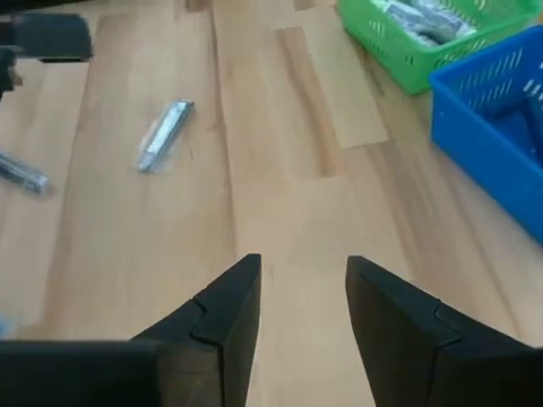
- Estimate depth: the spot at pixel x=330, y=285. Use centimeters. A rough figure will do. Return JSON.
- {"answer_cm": 24}
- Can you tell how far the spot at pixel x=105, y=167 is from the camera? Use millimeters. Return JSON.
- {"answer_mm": 312}
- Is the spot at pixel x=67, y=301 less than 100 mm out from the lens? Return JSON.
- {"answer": false}
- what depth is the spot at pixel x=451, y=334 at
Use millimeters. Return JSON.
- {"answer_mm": 61}
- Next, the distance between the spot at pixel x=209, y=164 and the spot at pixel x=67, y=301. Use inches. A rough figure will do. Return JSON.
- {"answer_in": 6}
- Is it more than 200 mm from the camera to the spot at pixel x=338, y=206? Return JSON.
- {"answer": true}
